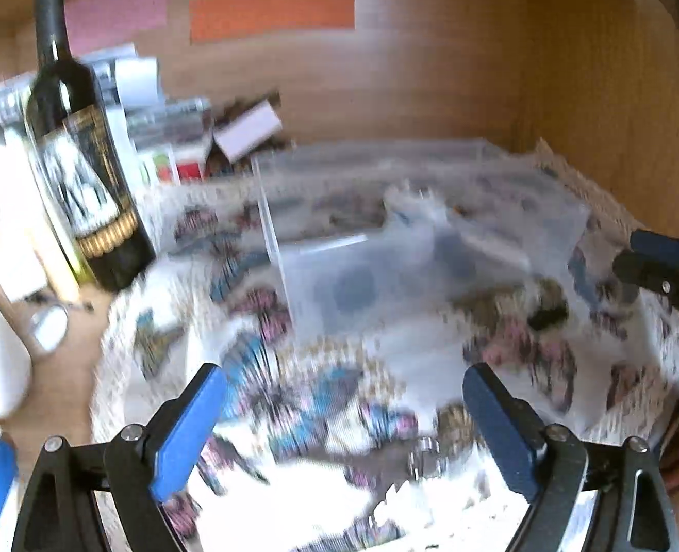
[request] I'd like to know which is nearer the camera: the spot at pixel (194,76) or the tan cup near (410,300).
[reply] not in frame
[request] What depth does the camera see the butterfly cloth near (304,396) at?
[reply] 0.169m
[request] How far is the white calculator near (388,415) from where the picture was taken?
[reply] no white calculator visible
